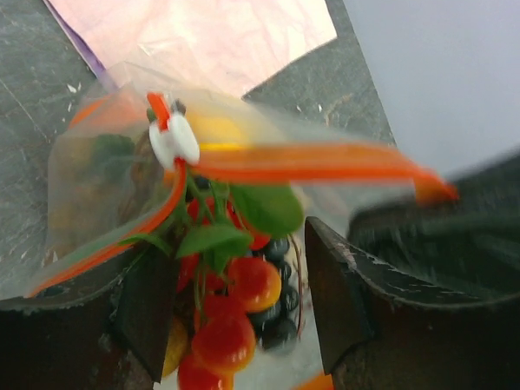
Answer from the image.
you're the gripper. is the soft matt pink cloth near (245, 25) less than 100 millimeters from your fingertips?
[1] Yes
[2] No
2
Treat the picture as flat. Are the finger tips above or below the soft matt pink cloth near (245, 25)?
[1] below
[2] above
1
